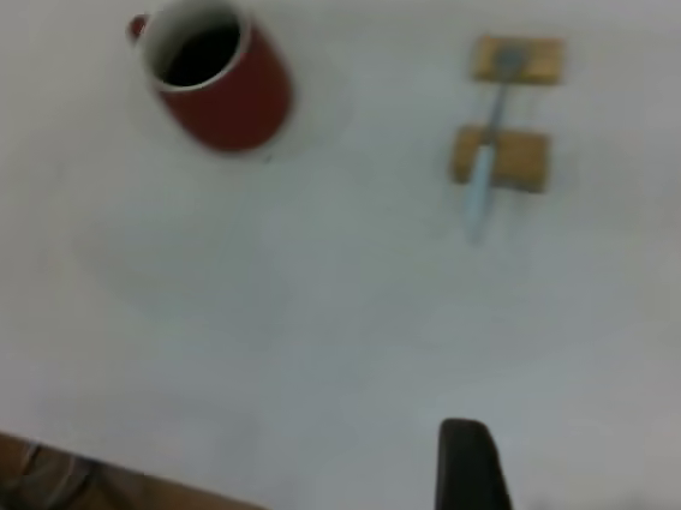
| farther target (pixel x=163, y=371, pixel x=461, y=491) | Pixel x=163, y=371. |
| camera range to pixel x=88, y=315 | 54.9 cm. |
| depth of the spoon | 50.1 cm. |
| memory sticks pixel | Not in this picture. |
